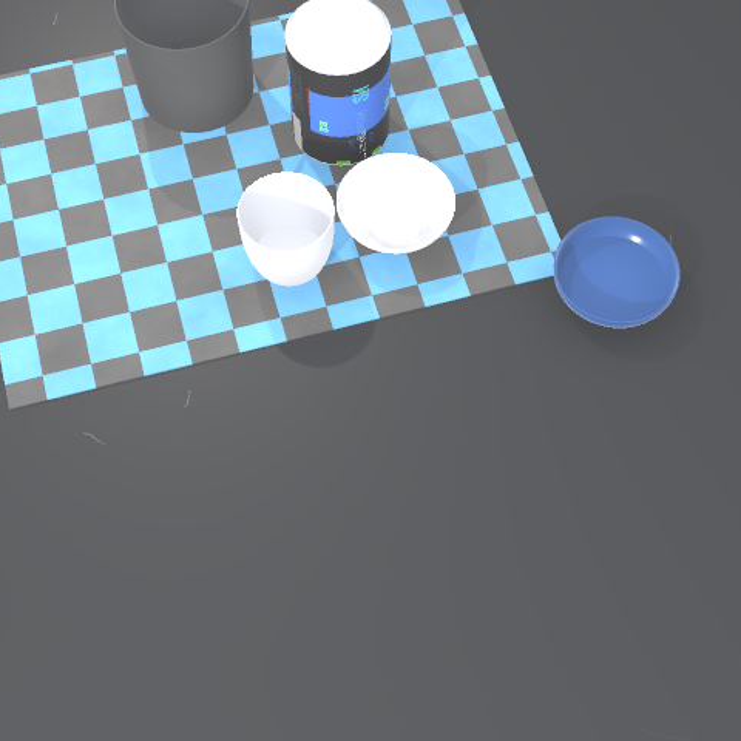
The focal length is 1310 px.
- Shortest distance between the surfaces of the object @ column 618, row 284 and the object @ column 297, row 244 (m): 0.157
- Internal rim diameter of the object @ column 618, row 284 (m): 0.086
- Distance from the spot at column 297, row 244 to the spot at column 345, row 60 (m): 0.138
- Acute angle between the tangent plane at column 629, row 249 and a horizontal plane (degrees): 1
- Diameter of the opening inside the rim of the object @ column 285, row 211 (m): 0.065
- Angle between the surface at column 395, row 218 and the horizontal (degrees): 0
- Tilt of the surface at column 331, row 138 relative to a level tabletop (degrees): 90
